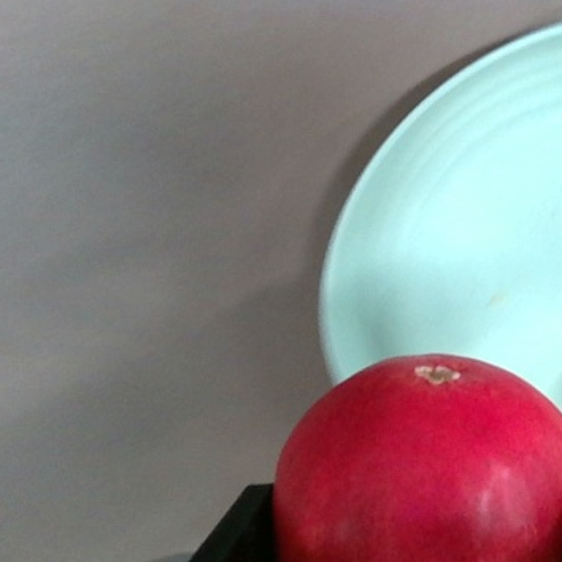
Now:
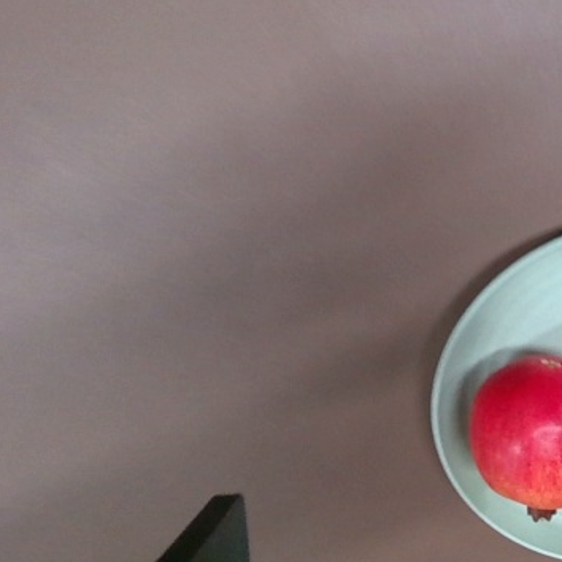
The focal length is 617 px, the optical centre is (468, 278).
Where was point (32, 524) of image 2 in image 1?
out of view
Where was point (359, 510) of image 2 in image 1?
[246, 476]
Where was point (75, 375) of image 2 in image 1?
out of view
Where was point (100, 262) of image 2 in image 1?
out of view
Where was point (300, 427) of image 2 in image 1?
[138, 380]
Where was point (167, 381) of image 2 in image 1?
out of view
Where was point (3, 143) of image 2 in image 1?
out of view
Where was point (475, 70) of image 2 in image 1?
out of view
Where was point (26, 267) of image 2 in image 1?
out of view
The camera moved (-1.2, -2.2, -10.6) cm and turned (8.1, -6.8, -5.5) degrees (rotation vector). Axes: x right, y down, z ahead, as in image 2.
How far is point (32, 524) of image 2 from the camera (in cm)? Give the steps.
Same point in image 1: out of view, so can't triangulate
Estimated depth ≈ 40.0 cm
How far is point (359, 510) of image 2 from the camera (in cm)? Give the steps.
Same point in image 1: (246, 476)
Lens distortion: small
With the camera's turn undone = (246, 476) rotated by (-8.1, 6.8, 5.5) degrees = (294, 548)
Shift in x = 294 − 359 = -65 px
Pixels from centre = 294 − 468 = -174 px
Depth = (focal length × move right − pixels from centre × move ahead) ÷ shift = (617 × (-1.2) − (-174) × (-10.6)) ÷ (-65) = (-740.4 − 1844.4) ÷ (-65) = -2584.8 ÷ (-65) = 39.8 cm
